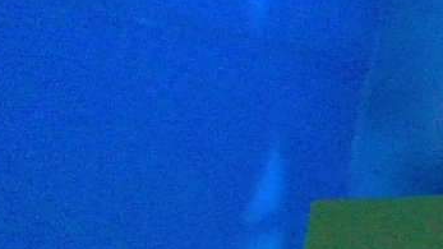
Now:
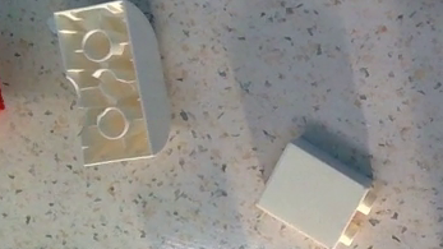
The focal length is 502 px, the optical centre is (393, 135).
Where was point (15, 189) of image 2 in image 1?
out of view
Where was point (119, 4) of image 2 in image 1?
out of view
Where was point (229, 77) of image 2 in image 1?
out of view
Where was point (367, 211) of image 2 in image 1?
out of view
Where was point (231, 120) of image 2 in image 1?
out of view
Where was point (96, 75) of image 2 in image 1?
out of view
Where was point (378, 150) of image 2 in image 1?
out of view
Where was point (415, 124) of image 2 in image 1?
out of view
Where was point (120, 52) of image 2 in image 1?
out of view
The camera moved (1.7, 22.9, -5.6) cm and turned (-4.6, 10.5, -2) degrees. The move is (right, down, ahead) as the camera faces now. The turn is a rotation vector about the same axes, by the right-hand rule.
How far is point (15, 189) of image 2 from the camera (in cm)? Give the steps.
In image 1: out of view, so can't triangulate
Estimated depth ≈ 23.7 cm
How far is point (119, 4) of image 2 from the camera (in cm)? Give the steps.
In image 1: out of view, so can't triangulate
Estimated depth ≈ 19.7 cm
